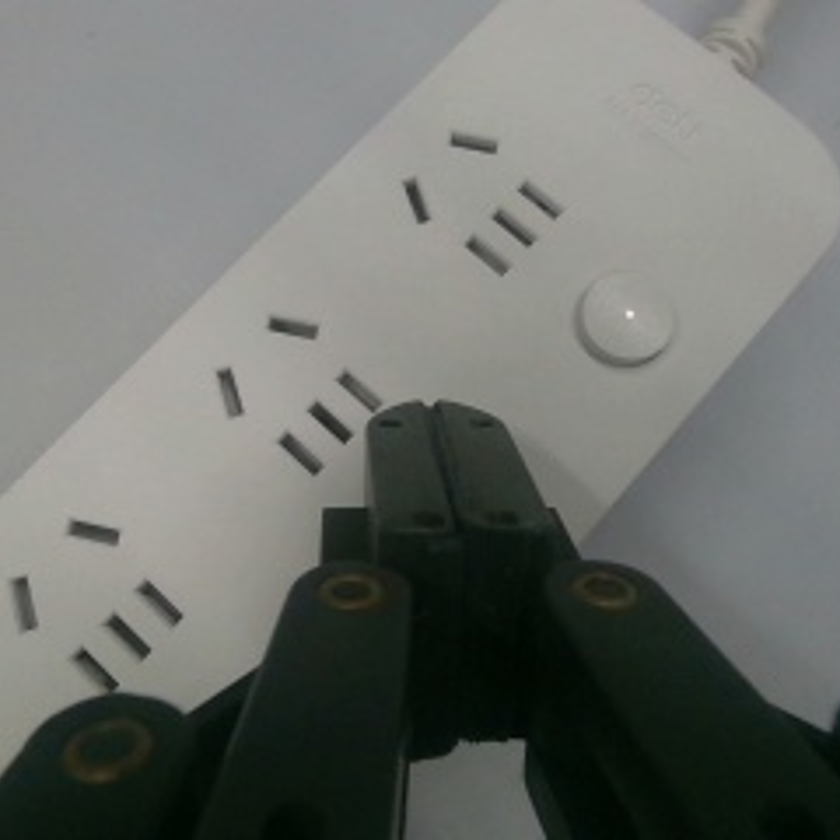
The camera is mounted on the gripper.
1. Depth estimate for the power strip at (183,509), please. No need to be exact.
11cm
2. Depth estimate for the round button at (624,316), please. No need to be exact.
11cm
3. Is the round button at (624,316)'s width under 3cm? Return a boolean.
true
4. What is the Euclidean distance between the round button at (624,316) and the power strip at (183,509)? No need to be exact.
7cm
